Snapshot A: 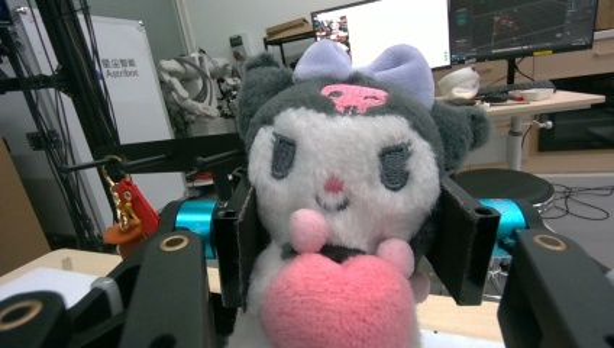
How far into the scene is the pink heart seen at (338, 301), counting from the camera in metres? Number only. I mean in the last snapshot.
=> 0.05
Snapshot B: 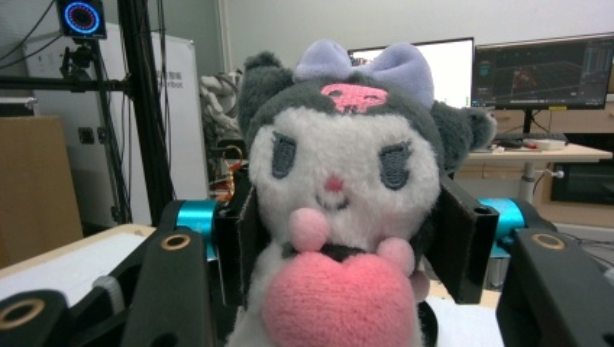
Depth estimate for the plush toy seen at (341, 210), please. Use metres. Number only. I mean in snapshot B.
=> 0.06
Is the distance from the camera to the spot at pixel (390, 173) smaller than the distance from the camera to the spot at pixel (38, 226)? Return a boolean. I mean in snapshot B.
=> True
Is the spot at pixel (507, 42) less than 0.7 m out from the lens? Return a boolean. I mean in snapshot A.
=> False
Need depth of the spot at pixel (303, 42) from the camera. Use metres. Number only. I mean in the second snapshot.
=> 3.25
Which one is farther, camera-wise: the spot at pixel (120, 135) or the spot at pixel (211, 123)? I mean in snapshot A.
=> spot at pixel (211, 123)
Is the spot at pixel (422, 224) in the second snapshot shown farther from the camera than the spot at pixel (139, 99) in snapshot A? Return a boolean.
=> False
